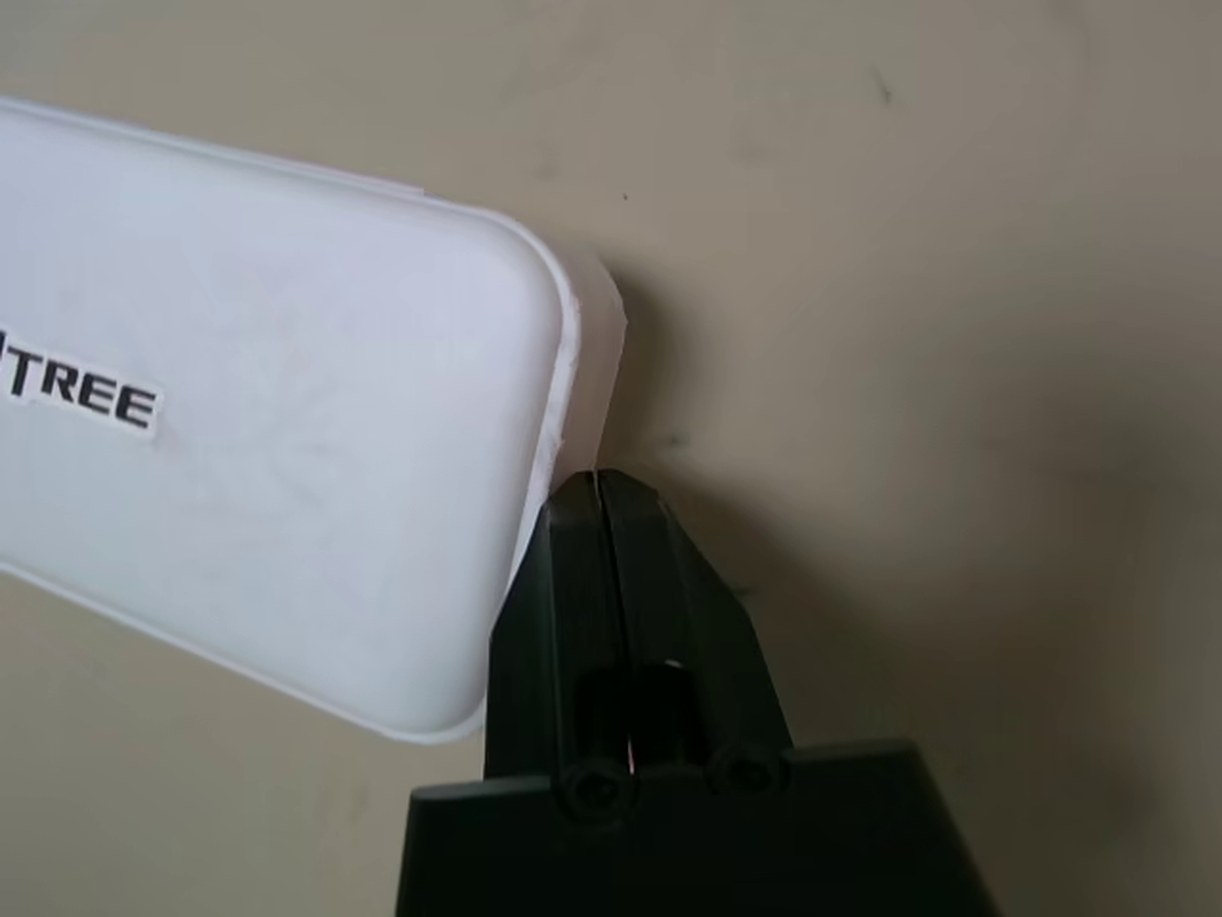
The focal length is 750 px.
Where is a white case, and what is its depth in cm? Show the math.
Location: (302, 402)
Endpoints: (208, 657), (323, 170)
Size in pixels = √((323 - 208)² + (657 - 170)²) = 500 px
Physical size ≈ 9.1 cm
Depth = focal length · physical size / size in pixels = 750 · 9.1 / 500 = 13.7 cm
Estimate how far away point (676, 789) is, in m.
0.066
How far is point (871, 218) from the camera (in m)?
0.150
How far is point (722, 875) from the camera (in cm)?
6.0
